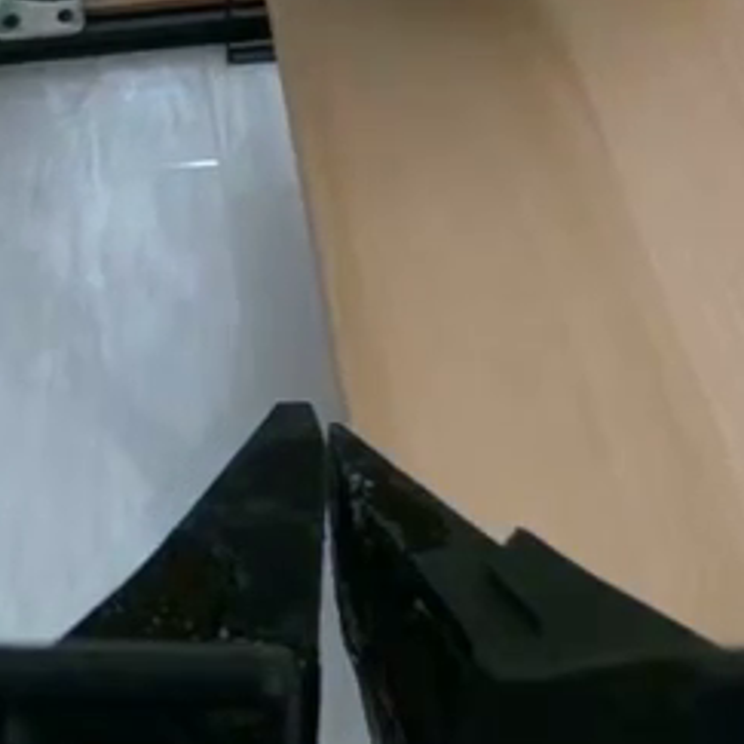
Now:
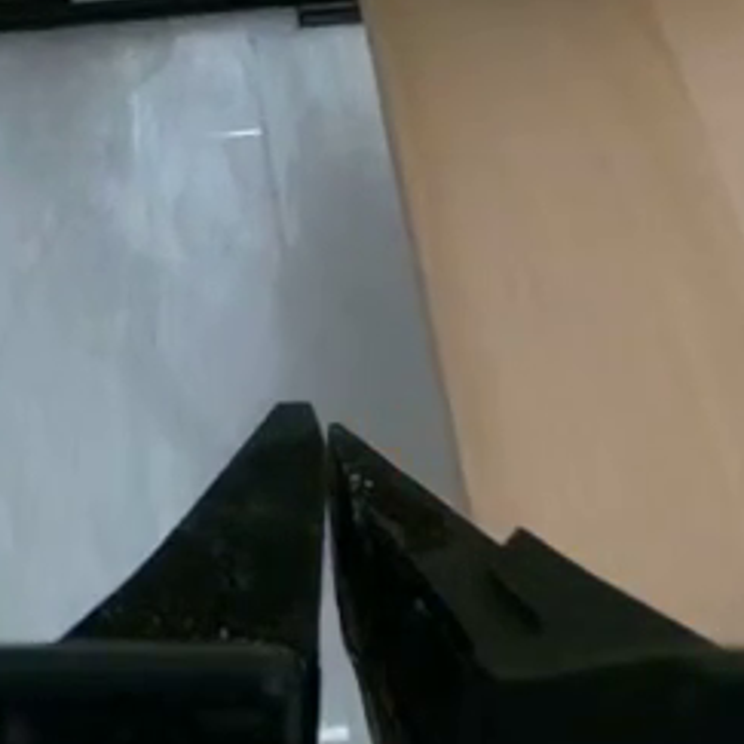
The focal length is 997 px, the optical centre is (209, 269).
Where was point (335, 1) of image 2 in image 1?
[261, 38]
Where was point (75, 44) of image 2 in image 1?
[1, 82]
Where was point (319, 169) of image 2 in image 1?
[247, 204]
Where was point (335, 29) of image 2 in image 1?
[262, 65]
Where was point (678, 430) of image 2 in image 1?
[588, 465]
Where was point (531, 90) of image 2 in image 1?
[441, 122]
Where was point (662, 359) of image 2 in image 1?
[572, 393]
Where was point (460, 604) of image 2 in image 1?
on the gripper
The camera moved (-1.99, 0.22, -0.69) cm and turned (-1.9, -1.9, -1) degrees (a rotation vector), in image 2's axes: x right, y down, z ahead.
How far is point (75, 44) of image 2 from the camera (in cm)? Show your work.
Same point in image 1: (1, 82)
Lens distortion: small
With the camera's turn undone = (1, 82) rotated by (1.9, 1.9, 1) degrees = (38, 46)
Parallax in x = 38 - 75 = -37 px
Pixels from centre = 38 - 209 = -171 px
Depth = (focal length * move right - pixels from centre * move ahead) / parallax = (997 * (-1.99) - (-171) * (-0.69)) / (-37) = (-1984.03 - 117.99) / (-37) = -2102.02 / (-37) = 56.8 cm
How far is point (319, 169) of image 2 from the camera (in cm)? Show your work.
Same point in image 1: (247, 204)
Lens distortion: small
With the camera's turn undone = (247, 204) rotated by (1.9, 1.9, 1) degrees = (282, 172)
Parallax in x = 282 - 319 = -37 px
Pixels from centre = 282 - 209 = 73 px
Depth = (focal length * move right - pixels from centre * move ahead) / parallax = (997 * (-1.99) - 73 * (-0.69)) / (-37) = (-1984.03 - (-50.37)) / (-37) = -1933.66 / (-37) = 52.3 cm
